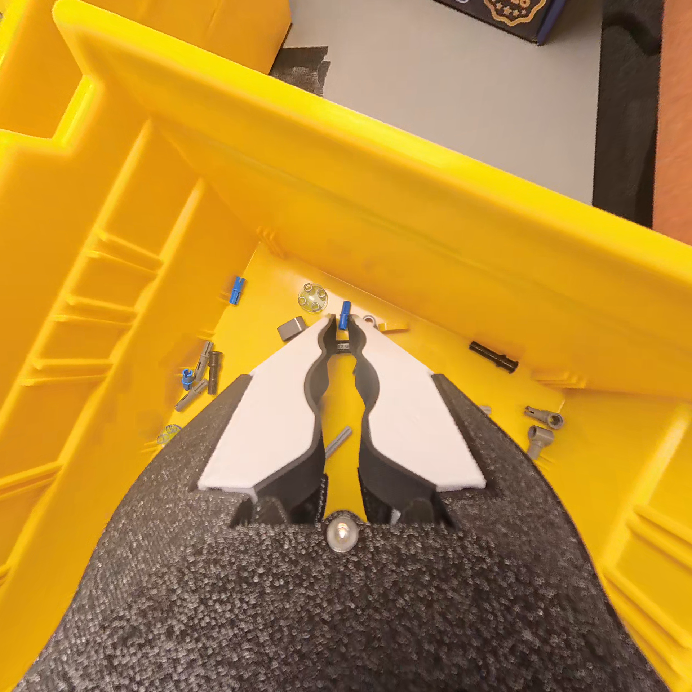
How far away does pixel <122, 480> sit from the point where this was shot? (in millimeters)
154 mm
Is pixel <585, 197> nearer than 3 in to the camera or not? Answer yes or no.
No
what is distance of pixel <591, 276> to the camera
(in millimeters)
65 mm
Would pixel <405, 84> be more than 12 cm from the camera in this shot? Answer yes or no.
Yes
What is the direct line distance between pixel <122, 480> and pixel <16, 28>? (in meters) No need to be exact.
0.17 m
